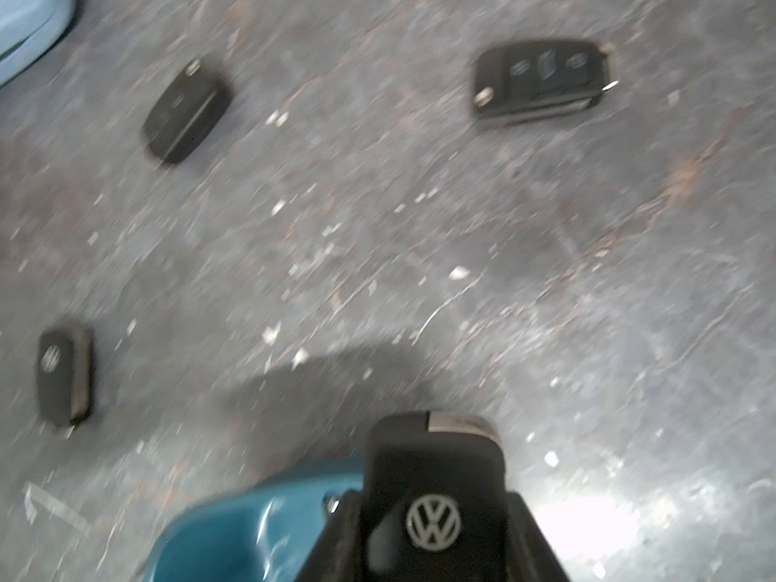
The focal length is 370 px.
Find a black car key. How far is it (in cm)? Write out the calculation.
Pixel: (533, 79)
Opposite edges: (473, 87), (612, 70)
Span in the image = sqrt((612 - 473)^2 + (87 - 70)^2) = 140 px
True span: about 6.8 cm
Distance from the camera = focal length * true span / span in the image = 370 * 6.8 / 140 = 18.0 cm
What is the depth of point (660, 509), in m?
0.19
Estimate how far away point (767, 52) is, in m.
0.18
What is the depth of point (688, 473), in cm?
18.4
